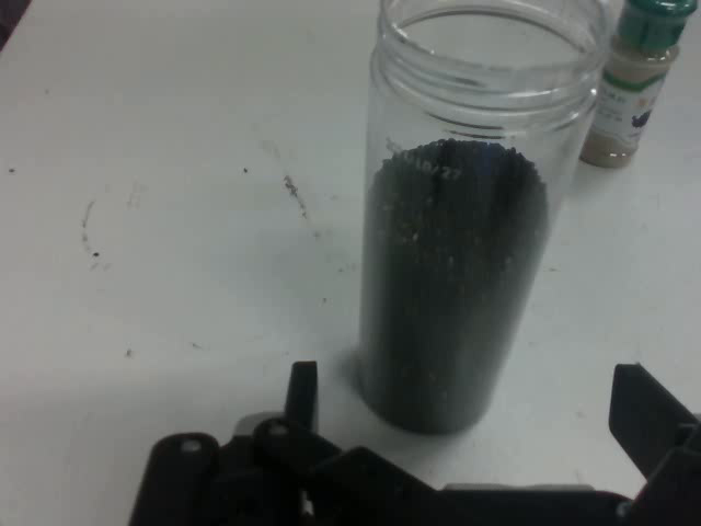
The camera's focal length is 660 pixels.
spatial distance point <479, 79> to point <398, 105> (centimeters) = 2.4
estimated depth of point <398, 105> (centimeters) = 17.3
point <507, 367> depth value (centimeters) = 31.2
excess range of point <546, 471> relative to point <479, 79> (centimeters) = 11.9
